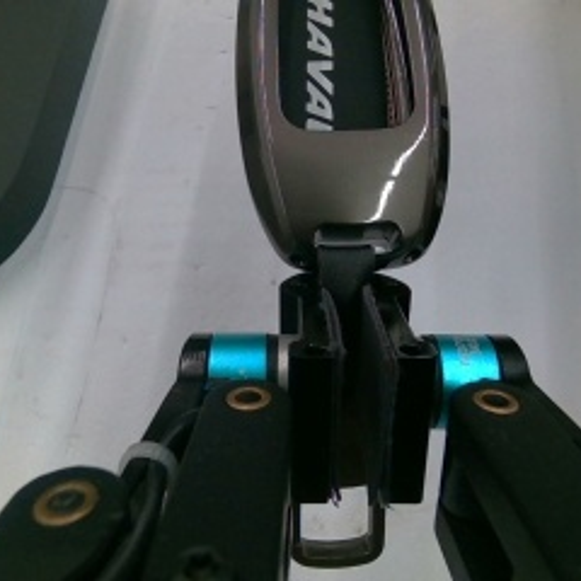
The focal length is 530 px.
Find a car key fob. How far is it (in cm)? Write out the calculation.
Pixel: (342, 102)
Edges: (243, 135), (446, 135)
Size in pixels = 446 − 243 = 203 px
Real size ≈ 3.6 cm
Distance = focal length × real size / size in pixels = 530 × 3.6 / 203 = 9.4 cm
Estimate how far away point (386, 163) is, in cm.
9.1
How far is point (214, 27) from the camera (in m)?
0.32
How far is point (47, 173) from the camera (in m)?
0.27
